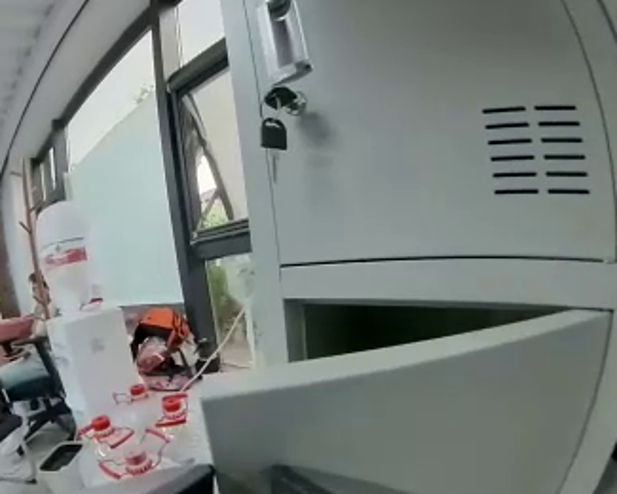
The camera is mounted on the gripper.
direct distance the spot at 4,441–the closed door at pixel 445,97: 91.3 inches
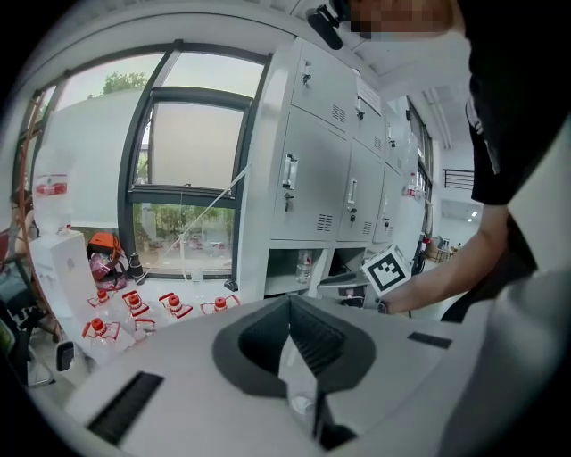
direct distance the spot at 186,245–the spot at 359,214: 51.1 inches
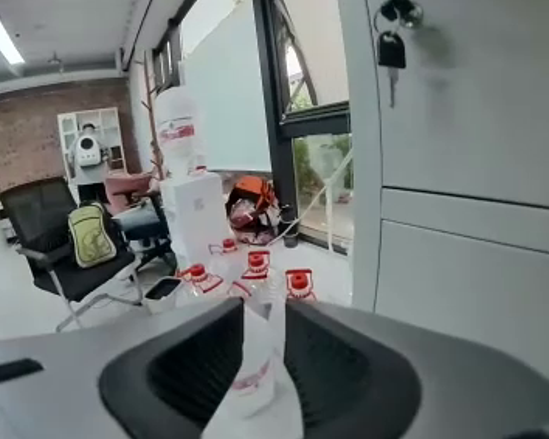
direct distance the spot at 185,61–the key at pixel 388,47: 116.5 inches
